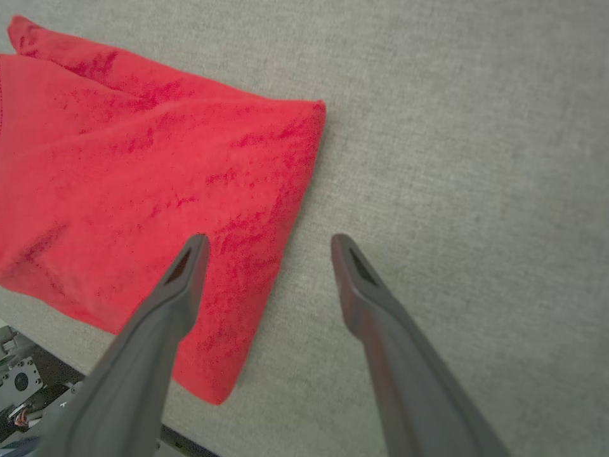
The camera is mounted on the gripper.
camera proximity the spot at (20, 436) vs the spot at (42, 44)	The spot at (42, 44)
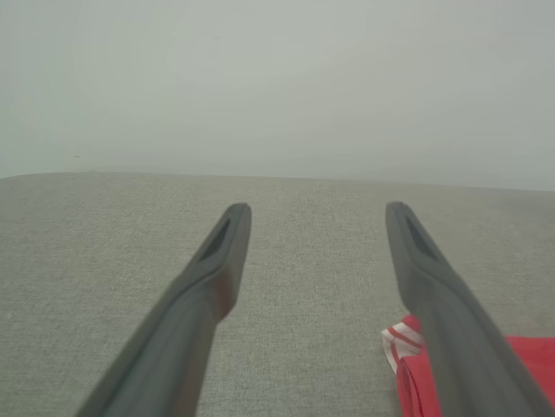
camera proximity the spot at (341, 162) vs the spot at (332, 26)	The spot at (332, 26)
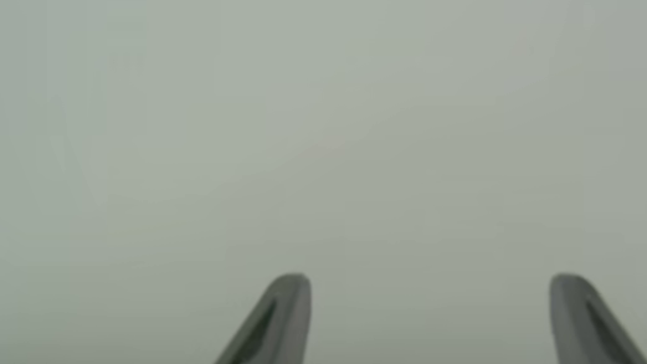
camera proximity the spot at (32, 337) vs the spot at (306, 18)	The spot at (306, 18)
